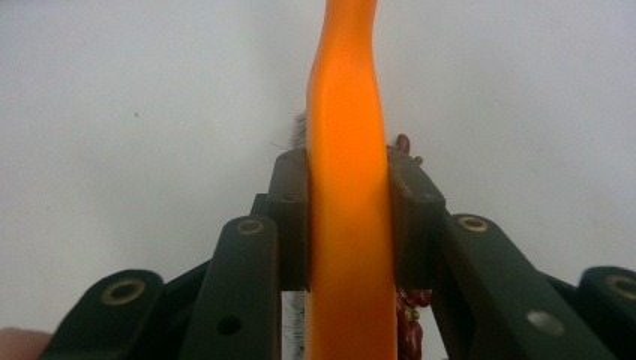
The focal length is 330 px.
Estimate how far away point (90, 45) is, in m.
0.187
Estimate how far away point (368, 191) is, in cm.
8.7
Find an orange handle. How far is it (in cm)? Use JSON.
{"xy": [350, 326], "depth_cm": 8.1}
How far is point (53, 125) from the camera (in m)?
0.174
